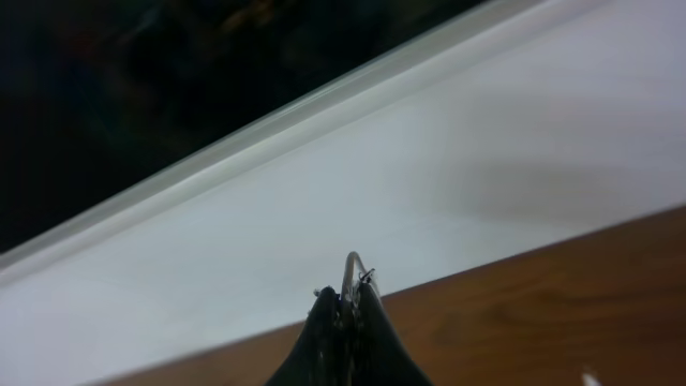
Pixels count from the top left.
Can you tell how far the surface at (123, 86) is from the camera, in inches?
49.9 in

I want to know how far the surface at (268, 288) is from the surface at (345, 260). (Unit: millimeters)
142 mm

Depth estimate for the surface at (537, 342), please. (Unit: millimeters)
465 mm

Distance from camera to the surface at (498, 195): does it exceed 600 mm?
no

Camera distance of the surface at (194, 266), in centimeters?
51.1 cm

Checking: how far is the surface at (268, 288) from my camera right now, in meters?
0.562 m

